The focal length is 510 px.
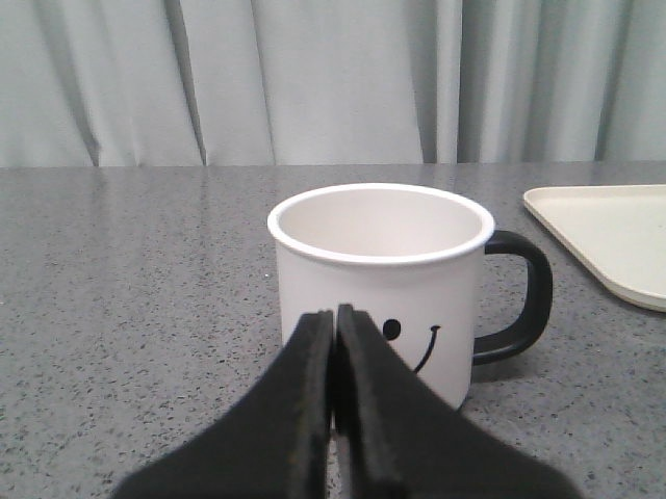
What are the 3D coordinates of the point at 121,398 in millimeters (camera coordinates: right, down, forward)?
(-100, 81, 241)

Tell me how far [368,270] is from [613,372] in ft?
0.515

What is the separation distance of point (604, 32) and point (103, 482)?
0.649 meters

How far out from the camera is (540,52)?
0.641 meters

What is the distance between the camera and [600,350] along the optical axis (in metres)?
0.269

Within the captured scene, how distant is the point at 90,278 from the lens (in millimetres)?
359

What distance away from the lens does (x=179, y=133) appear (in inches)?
24.78

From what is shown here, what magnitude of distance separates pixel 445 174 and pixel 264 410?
548 mm

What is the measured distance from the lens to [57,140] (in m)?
0.640

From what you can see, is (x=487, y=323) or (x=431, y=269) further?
(x=487, y=323)

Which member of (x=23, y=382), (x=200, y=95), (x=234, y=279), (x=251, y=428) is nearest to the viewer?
(x=251, y=428)

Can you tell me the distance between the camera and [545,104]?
0.657 meters

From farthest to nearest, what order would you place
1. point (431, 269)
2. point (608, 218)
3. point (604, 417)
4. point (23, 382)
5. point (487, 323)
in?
point (608, 218), point (487, 323), point (23, 382), point (604, 417), point (431, 269)

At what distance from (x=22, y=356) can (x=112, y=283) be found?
84 mm

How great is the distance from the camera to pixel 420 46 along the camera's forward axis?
609 millimetres

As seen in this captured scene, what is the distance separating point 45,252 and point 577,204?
1.510ft

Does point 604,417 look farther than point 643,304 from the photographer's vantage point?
No

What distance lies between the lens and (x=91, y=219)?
0.471 m

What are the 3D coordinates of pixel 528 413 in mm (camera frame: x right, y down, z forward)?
(85, 82, 226)

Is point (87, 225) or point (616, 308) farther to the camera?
point (87, 225)

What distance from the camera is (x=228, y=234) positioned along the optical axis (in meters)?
0.432

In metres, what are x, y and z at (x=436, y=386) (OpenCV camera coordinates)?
(0.041, 0.064, 0.205)

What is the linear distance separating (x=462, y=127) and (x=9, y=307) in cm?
53.1
